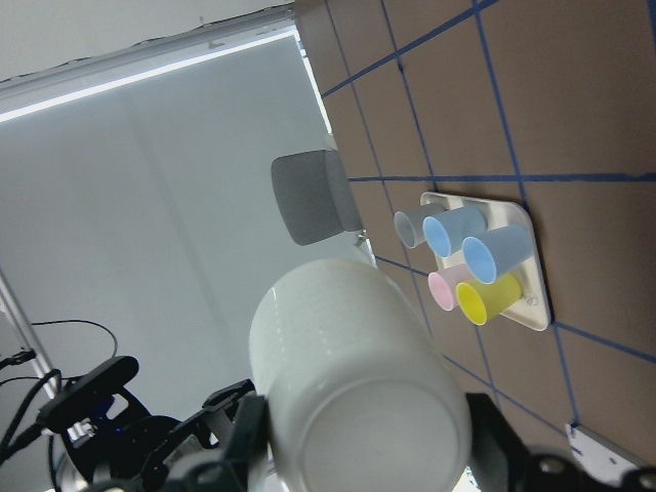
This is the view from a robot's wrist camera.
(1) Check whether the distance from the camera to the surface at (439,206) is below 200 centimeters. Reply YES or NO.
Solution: YES
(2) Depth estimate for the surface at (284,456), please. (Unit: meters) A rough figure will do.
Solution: It's roughly 0.13 meters from the lens.
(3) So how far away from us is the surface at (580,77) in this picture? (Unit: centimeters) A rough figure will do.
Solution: Its depth is about 53 centimeters.
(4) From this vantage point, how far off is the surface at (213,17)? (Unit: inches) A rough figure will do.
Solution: Roughly 52 inches.
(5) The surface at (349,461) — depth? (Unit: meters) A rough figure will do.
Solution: Looks like 0.13 meters.
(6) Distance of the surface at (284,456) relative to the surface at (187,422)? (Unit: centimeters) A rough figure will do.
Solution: Around 27 centimeters, point to point.
